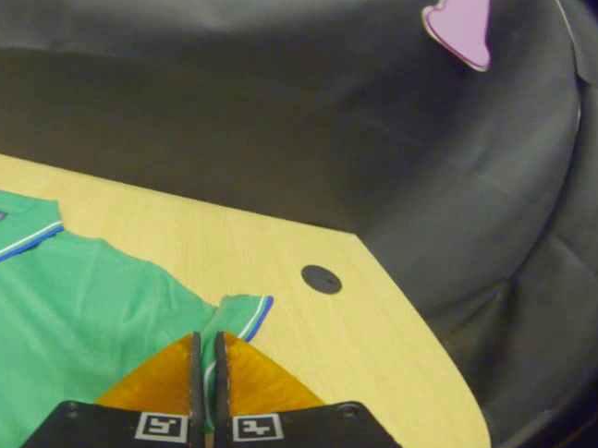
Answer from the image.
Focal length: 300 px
Between the point at (261,42) and the point at (393,109), the one more in the foreground is the point at (261,42).
Straight-line distance, the point at (243,272) to the point at (315,205): 19cm.
The point at (393,109) and the point at (447,261) are 32cm apart.
In this image, the depth of the point at (243,272) is roughly 29cm.
The depth gap between the point at (291,299) and the farther point at (315,205) is 16cm.
